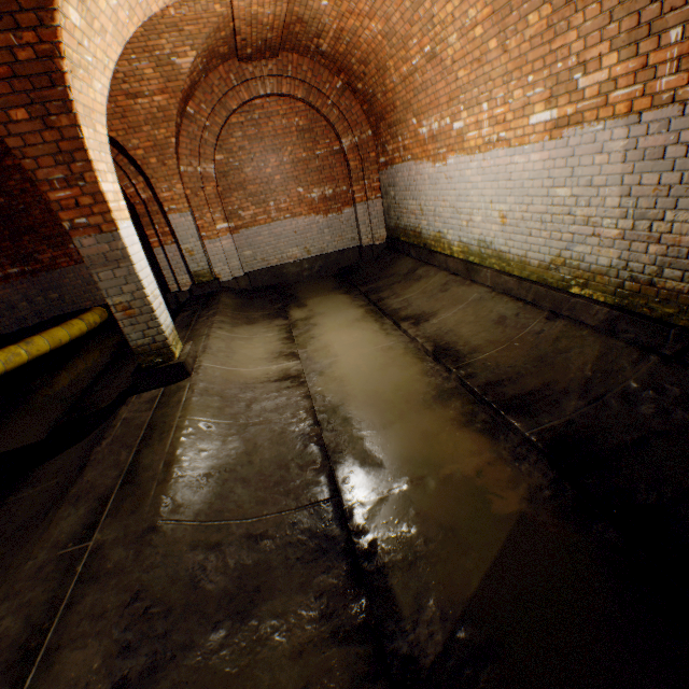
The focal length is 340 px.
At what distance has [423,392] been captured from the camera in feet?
12.9

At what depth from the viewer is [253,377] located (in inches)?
181

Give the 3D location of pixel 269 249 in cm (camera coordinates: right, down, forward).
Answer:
(-195, -248, 897)

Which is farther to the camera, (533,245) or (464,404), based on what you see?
(533,245)

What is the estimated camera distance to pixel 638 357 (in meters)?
3.05

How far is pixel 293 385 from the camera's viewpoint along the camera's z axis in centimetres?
434

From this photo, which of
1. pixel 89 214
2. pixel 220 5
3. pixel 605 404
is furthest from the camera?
pixel 220 5

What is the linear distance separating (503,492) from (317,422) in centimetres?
182

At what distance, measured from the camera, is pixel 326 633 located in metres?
1.90

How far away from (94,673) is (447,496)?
7.47 ft

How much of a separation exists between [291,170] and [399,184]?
108 inches

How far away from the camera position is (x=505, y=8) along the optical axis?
11.3ft

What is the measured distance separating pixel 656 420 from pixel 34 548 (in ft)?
15.2

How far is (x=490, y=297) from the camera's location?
4.93m

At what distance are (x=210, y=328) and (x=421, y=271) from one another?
4.10 meters

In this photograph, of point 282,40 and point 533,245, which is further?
point 282,40

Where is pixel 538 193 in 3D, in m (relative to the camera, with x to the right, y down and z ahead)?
(2.23, -1.73, 3.95)

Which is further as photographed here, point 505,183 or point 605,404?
point 505,183

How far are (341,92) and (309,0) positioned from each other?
8.24ft

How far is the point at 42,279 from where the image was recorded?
828 centimetres

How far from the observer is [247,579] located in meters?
2.19

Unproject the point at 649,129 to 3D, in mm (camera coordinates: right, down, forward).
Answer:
(2405, -1693, 2715)

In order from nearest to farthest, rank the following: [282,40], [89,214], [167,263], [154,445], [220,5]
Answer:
[154,445]
[89,214]
[220,5]
[282,40]
[167,263]
